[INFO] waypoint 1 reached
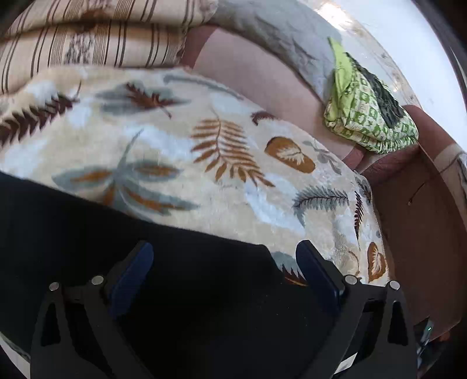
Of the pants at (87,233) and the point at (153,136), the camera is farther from the point at (153,136).
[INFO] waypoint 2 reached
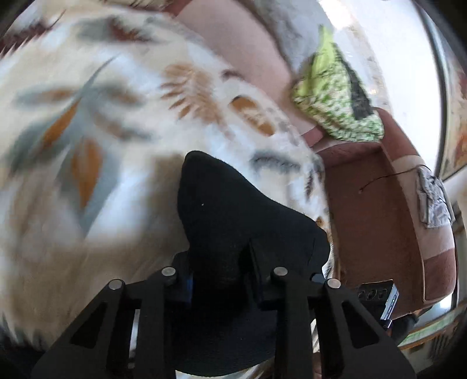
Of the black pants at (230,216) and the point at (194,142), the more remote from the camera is the point at (194,142).
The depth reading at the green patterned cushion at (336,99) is 17.2 inches.
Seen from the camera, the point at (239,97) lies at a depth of 13.6 inches.
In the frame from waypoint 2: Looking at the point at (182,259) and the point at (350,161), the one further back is the point at (350,161).
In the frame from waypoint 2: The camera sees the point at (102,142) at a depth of 4.5 inches.
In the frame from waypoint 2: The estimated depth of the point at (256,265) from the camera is 3.6 inches.
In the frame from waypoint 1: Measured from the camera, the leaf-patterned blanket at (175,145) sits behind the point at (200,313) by 3.9 inches.
